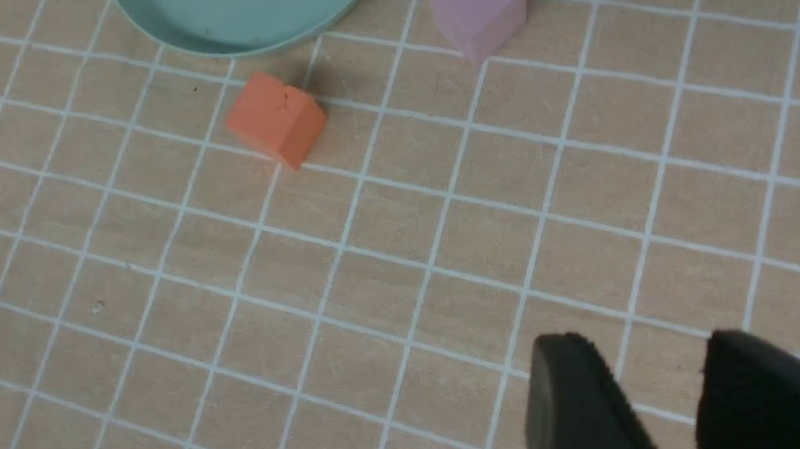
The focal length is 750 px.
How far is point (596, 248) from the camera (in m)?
0.362
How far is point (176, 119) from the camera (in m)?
0.440
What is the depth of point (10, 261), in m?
0.441
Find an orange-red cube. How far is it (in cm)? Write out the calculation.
Location: (275, 119)
Edges: (239, 97), (314, 140)
Apparent size = √((314 − 239)² + (140 − 97)²) = 86 px
Actual size ≈ 4.6 cm
Distance = focal length × actual size ÷ apparent size = 750 × 4.6 ÷ 86 = 40.1 cm
